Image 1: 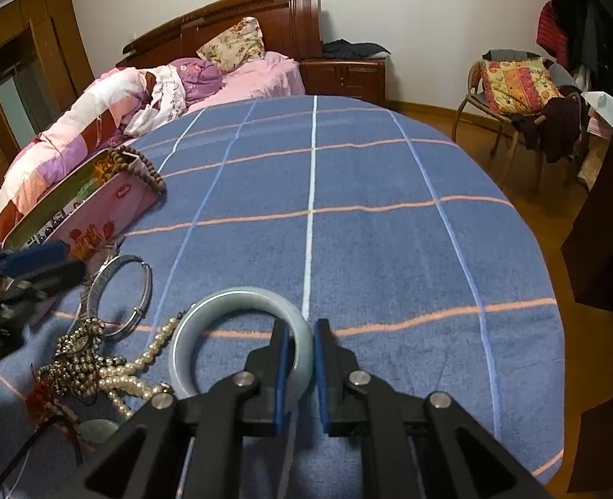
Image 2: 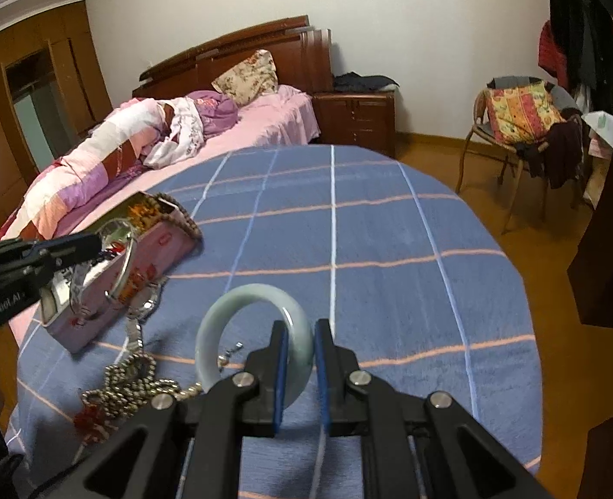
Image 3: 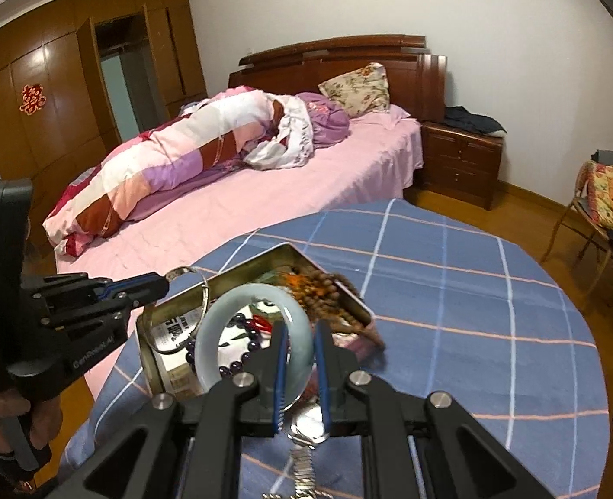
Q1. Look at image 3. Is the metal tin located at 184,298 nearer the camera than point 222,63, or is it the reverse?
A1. the metal tin located at 184,298

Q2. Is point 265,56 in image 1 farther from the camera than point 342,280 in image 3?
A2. yes

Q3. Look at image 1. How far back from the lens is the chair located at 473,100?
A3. 912 mm

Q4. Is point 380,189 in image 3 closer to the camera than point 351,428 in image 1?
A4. no

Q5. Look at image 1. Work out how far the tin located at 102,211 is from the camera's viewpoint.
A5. 186 mm

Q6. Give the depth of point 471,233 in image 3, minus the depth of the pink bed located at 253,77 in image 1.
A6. -874 mm

